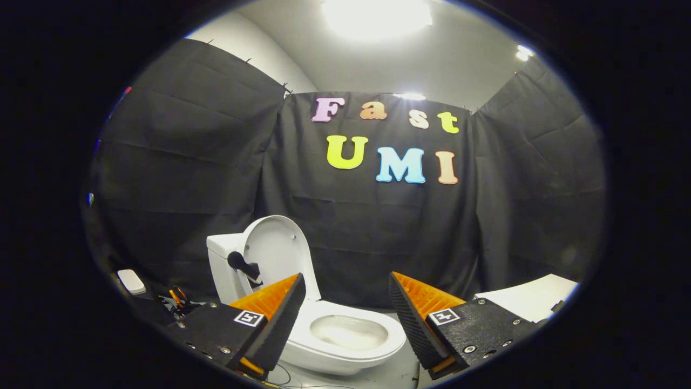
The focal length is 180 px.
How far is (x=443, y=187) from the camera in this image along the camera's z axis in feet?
3.89

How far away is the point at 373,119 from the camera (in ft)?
4.54

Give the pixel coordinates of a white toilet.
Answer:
(345,337)

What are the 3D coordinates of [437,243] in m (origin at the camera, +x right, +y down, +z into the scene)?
(0.597, 0.334, 1.105)

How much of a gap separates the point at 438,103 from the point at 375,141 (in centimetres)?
95.9

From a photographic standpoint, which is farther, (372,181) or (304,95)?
(304,95)

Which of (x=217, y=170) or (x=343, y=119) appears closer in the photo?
(x=217, y=170)

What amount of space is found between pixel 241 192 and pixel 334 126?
38.18 inches

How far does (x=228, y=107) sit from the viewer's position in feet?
2.88

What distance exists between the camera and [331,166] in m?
1.30

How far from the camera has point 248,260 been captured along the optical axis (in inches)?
15.65

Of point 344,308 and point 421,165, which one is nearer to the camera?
point 344,308

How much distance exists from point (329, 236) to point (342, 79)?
304.5 centimetres

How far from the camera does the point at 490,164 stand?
991mm

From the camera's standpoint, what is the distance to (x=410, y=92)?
2235mm

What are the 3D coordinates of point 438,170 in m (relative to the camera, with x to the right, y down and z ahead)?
(0.665, -0.269, 1.220)

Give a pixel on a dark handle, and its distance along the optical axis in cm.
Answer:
[243, 266], 31.2 cm

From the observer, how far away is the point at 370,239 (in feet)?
3.80

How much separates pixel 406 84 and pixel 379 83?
46.8 centimetres
